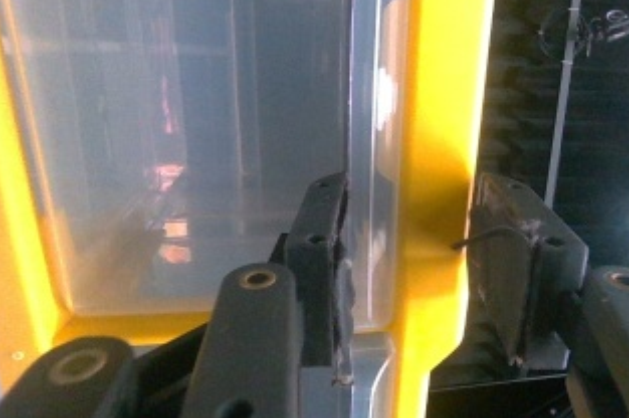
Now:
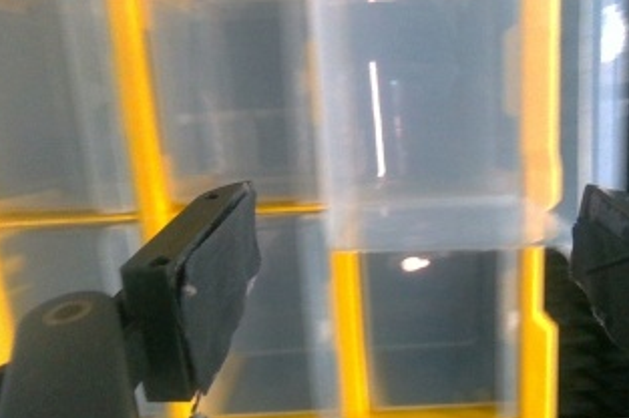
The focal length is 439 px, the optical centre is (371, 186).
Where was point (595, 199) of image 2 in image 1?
on the gripper
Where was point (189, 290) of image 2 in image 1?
on the gripper
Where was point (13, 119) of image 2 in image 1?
out of view
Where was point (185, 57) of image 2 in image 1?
out of view
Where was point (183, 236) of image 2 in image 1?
on the gripper
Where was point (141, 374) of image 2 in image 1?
on the gripper
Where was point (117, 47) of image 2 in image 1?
out of view
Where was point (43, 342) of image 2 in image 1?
on the gripper
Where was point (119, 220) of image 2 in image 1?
out of view
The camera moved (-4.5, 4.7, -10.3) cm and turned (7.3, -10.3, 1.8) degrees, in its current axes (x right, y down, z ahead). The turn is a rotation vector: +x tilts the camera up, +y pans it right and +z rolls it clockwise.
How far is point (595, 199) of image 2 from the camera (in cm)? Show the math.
Match in image 1: it moves with the camera, so can't triangulate
Depth ~ 9.0 cm
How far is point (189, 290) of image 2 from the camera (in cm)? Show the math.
Match in image 1: it moves with the camera, so can't triangulate
Depth ~ 6.9 cm
